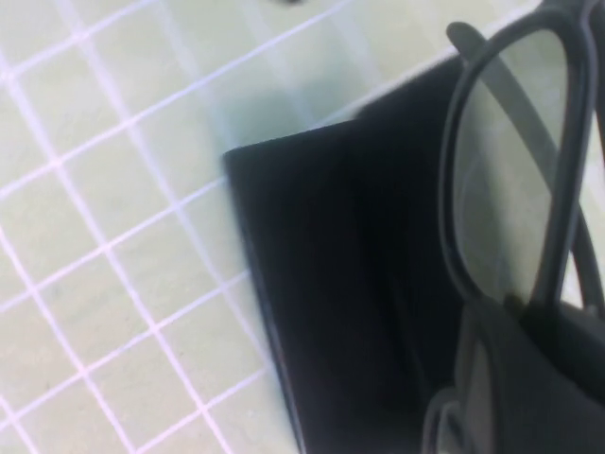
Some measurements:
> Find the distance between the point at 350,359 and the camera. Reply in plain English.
Roughly 11.4 inches from the viewpoint.
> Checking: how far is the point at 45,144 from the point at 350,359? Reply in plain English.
roughly 7.4 inches
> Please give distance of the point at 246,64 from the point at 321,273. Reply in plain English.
It's about 4.5 inches.
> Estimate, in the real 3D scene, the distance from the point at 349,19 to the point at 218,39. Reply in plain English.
2.7 inches
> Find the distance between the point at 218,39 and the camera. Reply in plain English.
The camera is 11.6 inches from the point at 218,39.
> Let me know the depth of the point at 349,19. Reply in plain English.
I'd estimate 11.7 inches.
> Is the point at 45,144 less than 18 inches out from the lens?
Yes
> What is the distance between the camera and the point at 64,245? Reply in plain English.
Roughly 11.3 inches.
